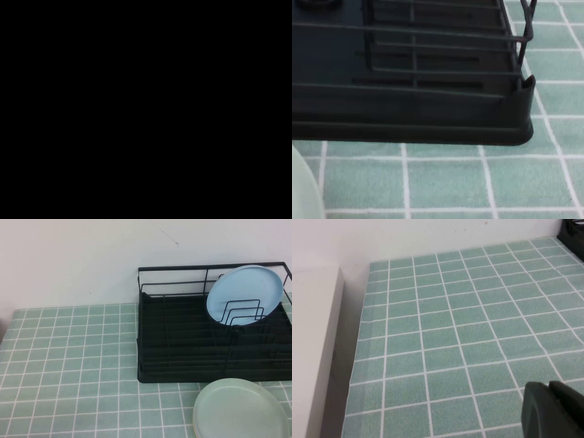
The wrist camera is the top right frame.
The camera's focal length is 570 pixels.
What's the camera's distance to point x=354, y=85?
Approx. 37.8 centimeters.
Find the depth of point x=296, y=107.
Approx. 36.6 centimeters.
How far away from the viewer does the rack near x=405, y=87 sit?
Approx. 38.3 centimeters.
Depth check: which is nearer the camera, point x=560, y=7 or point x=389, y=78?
Point x=389, y=78.
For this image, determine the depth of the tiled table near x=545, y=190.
Approx. 35.9 centimeters.
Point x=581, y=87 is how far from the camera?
Approx. 44.0 centimeters.
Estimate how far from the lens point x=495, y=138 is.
Approx. 38.0 centimeters.
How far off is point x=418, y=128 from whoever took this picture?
Approx. 37.3 centimeters.
